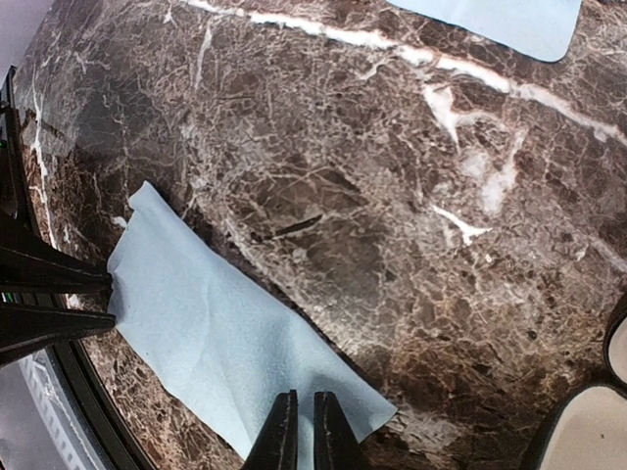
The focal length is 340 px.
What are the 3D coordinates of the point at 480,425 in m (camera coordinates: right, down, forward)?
(0.052, 0.056, 0.080)

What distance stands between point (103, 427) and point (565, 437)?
22.2 centimetres

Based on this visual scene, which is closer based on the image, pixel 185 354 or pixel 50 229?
pixel 185 354

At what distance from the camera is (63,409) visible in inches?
6.63

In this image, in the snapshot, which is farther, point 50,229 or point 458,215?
point 50,229

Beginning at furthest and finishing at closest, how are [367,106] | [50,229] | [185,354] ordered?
1. [50,229]
2. [185,354]
3. [367,106]

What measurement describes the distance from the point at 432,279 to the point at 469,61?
69 mm

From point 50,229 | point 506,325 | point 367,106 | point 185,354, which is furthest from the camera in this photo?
point 50,229

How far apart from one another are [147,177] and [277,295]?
84 mm

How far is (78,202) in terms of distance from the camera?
6.64 inches

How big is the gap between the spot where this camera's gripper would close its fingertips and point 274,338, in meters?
0.024

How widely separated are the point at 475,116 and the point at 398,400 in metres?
0.088

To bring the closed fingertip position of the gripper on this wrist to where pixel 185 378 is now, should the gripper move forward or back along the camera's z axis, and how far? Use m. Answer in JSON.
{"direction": "forward", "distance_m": 0.030}

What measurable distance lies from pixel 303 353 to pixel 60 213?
0.606 feet

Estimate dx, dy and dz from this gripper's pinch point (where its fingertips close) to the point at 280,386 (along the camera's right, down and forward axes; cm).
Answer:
(-0.8, -0.4, 0.7)

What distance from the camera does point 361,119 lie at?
10.1 cm

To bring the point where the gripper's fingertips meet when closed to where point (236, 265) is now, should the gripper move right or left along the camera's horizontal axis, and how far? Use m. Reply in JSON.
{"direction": "left", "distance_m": 0.024}

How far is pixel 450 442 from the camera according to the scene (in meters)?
0.083

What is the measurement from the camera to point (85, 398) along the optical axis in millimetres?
161

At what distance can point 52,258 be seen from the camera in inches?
4.58

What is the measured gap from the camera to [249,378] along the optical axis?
10.3 cm

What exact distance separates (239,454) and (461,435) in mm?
84

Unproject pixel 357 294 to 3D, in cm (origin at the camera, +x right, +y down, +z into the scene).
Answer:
(1.6, 1.7, 9.9)

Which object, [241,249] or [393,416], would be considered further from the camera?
[241,249]

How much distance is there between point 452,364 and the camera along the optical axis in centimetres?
8.5

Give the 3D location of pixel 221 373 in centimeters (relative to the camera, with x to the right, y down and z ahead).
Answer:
(-3.0, 5.1, 11.4)

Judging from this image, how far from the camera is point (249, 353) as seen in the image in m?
0.103
